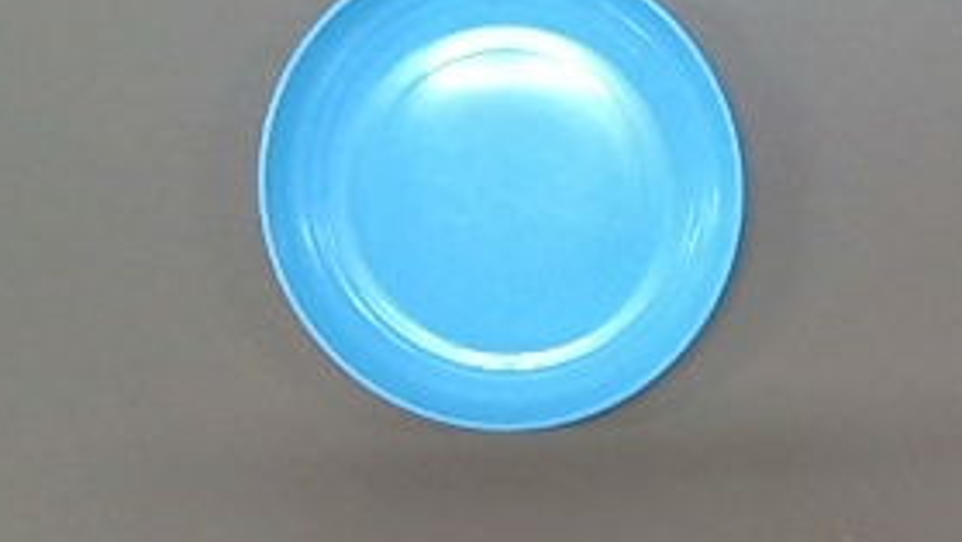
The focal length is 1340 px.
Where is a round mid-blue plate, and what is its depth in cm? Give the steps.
Pixel: (498, 163)
Endpoints: (265, 213), (738, 160)
Apparent span = sqrt((738 - 265)**2 + (213 - 160)**2) = 476 px
Real span ~ 19.5 cm
Depth = focal length * real span / apparent span = 1340 * 19.5 / 476 = 54.9 cm
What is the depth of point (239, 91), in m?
0.561
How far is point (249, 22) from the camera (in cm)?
55.6
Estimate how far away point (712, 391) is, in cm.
58.5
